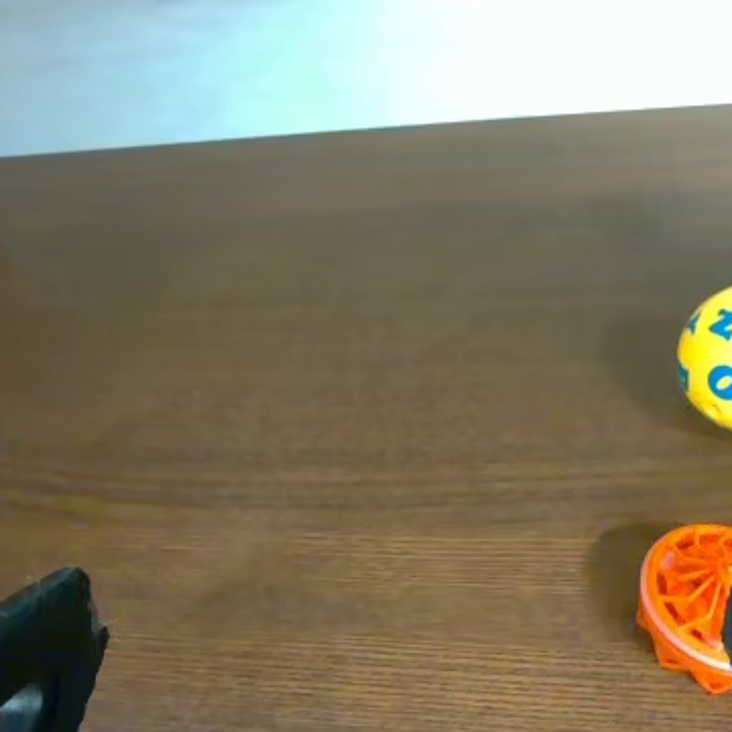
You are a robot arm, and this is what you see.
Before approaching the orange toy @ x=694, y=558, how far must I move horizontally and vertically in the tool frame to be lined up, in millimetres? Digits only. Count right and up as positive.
94, -86
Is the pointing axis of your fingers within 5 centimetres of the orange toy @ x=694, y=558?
no
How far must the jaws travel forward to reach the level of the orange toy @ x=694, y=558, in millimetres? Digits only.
103
